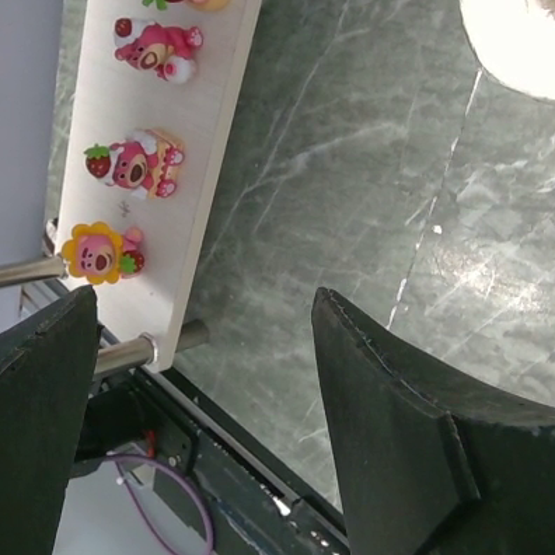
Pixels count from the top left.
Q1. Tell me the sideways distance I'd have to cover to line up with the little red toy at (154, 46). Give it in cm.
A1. 4 left

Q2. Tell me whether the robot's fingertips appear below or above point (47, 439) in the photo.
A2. above

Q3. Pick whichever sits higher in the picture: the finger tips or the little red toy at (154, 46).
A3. the little red toy at (154, 46)

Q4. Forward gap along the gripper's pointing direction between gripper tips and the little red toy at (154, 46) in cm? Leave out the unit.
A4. 27

